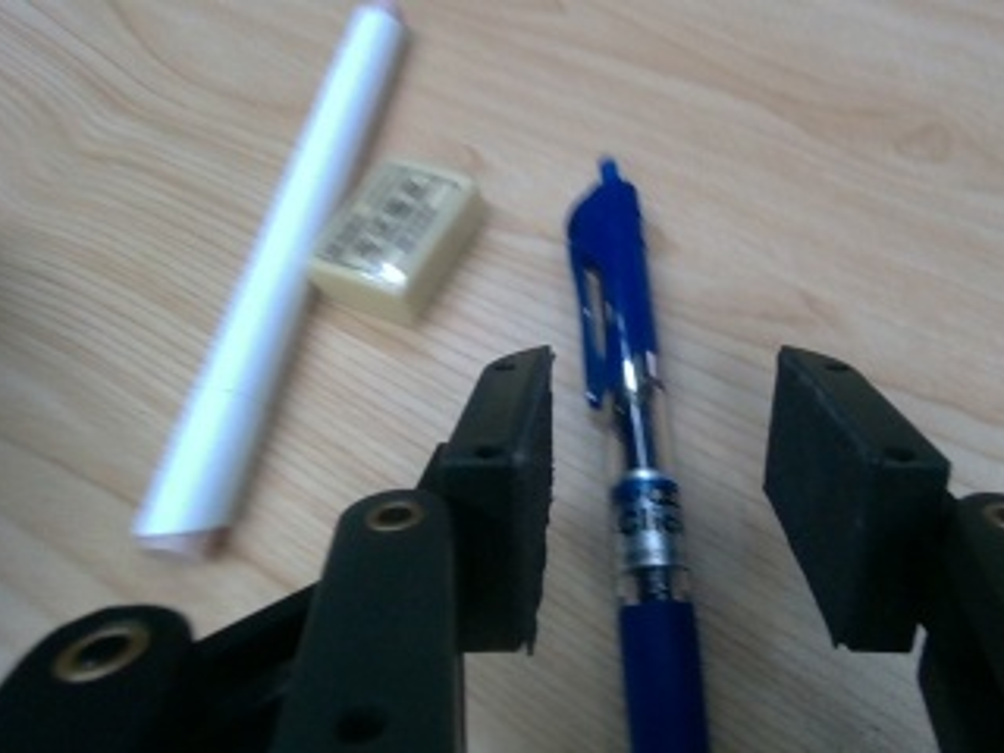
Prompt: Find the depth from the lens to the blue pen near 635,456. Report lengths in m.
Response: 0.114 m

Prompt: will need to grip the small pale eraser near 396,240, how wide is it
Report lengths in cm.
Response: 2.4 cm

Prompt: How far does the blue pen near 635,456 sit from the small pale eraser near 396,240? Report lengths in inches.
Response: 2.5 in

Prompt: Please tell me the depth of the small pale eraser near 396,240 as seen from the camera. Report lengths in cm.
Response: 13.3 cm

